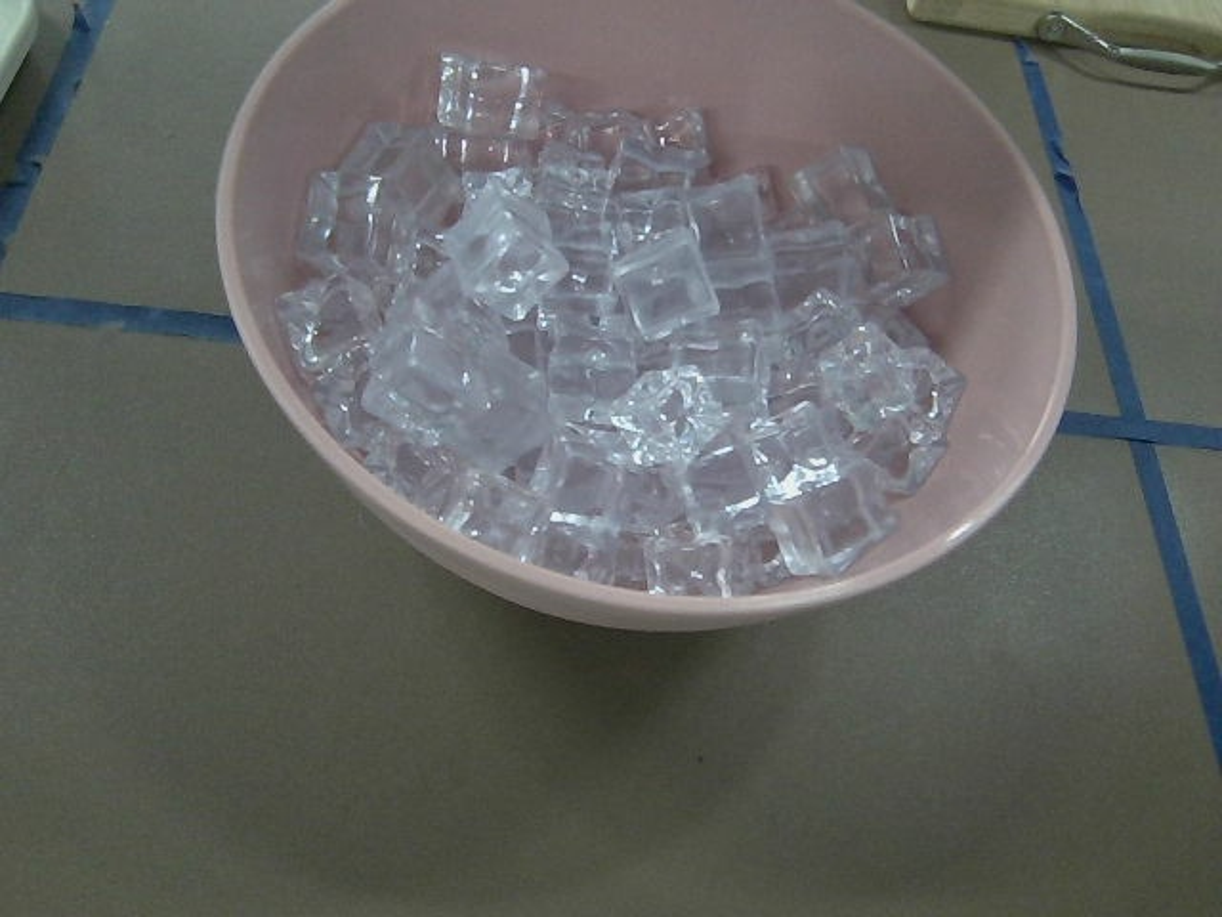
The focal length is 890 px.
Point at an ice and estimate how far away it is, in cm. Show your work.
Location: (659, 277)
Opposite edges: (647, 243), (683, 324)
Size in pixels = √((683 − 647)² + (324 − 243)²) = 89 px
True size ≈ 2.4 cm
Depth = focal length × true size / size in pixels = 890 × 2.4 / 89 = 24.0 cm
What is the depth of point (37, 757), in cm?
22.4
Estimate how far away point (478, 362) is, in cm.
21.7
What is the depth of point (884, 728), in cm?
26.3
